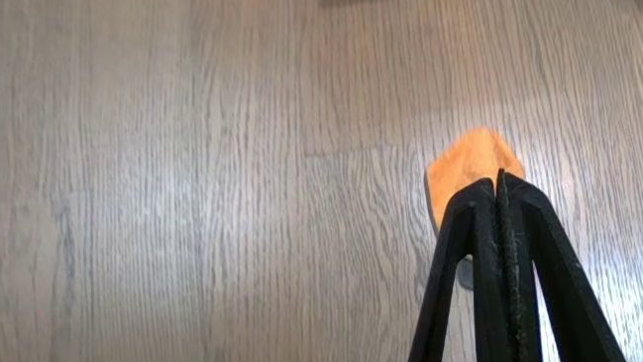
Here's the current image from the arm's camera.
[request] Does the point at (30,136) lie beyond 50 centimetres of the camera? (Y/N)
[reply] Y
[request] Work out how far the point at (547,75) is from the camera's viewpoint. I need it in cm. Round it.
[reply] 68 centimetres
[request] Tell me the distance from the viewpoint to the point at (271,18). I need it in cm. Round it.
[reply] 79 centimetres
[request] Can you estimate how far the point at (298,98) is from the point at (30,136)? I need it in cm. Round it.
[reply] 32 centimetres
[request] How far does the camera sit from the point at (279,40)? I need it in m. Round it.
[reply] 0.78 metres
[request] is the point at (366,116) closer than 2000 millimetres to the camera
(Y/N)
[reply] Y
